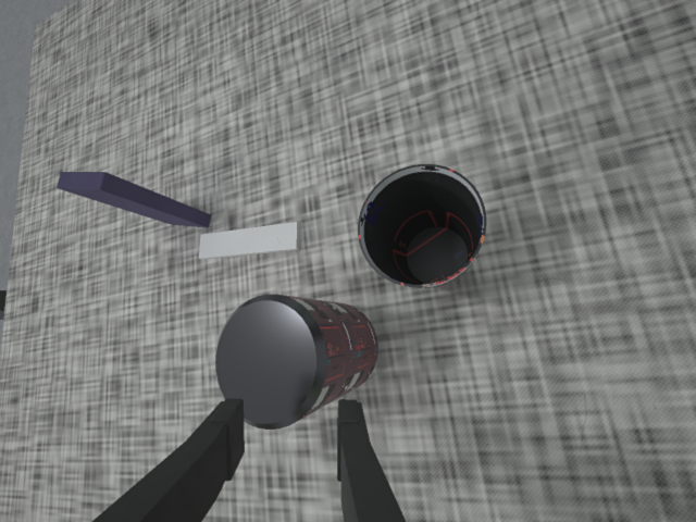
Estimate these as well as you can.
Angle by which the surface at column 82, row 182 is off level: 1°
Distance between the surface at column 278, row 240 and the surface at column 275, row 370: 16 cm
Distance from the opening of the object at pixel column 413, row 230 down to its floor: 9 cm
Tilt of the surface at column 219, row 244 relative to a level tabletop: 0°
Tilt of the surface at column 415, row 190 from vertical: 5°
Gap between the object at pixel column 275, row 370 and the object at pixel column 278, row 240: 6 cm
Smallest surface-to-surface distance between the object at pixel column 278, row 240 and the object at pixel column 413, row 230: 10 cm
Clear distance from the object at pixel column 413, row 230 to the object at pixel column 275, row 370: 4 cm
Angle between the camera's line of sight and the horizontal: 67°
